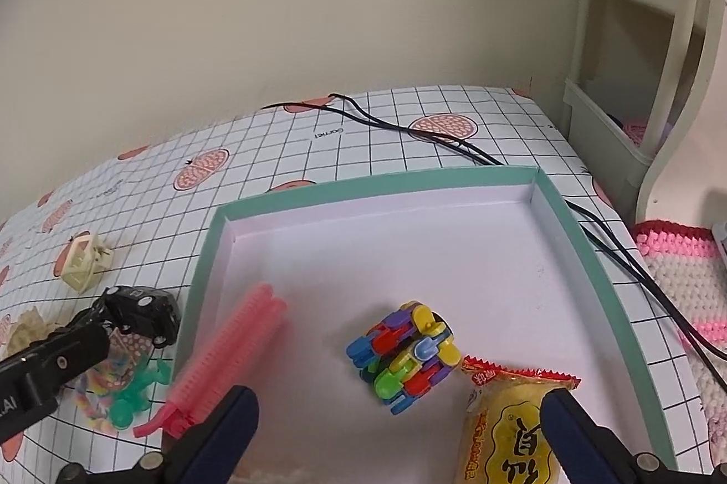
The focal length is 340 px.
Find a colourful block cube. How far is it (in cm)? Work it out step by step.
Pixel: (402, 355)
Opposite edges: (380, 321), (432, 387)
Apparent size = √((432 - 380)² + (387 - 321)²) = 84 px
Actual size ≈ 3.5 cm
Distance = focal length · actual size / apparent size = 340 · 3.5 / 84 = 14.2 cm
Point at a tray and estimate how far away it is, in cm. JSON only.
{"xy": [578, 253], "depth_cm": 17.7}
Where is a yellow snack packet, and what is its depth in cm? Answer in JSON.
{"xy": [503, 475], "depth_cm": 10.8}
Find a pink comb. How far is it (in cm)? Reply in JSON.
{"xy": [224, 346], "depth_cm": 14.3}
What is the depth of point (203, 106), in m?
0.38
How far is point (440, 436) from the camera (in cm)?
14.4
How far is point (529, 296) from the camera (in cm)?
18.4
